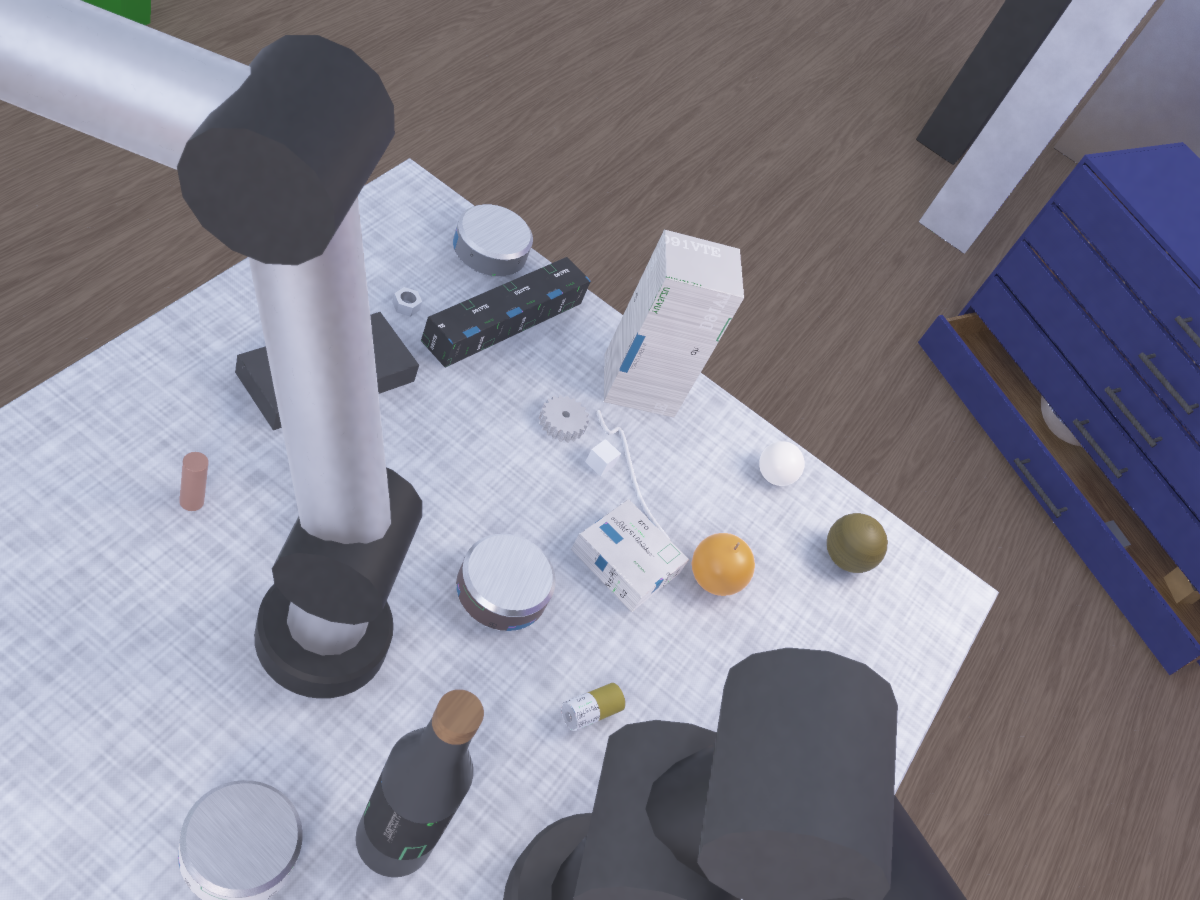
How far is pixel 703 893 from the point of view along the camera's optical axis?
740 millimetres

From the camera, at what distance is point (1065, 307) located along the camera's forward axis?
239.6cm

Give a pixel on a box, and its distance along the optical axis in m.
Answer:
[672,323], 1.177 m

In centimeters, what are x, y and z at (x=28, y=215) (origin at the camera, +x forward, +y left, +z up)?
(208.5, 98.9, 40.6)

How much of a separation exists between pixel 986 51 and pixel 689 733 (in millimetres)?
2562

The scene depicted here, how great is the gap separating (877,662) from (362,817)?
532 mm

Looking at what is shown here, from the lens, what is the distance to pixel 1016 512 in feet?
7.933

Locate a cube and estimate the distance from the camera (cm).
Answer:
(603, 457), 119.7 cm

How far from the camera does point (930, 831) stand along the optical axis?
6.279 ft

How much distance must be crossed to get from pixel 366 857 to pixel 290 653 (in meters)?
0.169

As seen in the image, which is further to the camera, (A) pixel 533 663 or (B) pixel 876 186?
(B) pixel 876 186

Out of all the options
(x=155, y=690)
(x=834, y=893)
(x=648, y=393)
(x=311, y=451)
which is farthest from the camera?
(x=648, y=393)

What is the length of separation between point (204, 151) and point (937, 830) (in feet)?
5.552

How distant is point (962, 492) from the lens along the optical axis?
240.3 centimetres

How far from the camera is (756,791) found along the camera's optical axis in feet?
2.176

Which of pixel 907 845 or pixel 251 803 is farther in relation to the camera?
pixel 251 803

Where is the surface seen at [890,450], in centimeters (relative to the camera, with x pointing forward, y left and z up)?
(241.1, -58.1, -0.1)

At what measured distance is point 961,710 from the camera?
207.7 cm

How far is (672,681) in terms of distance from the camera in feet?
3.586
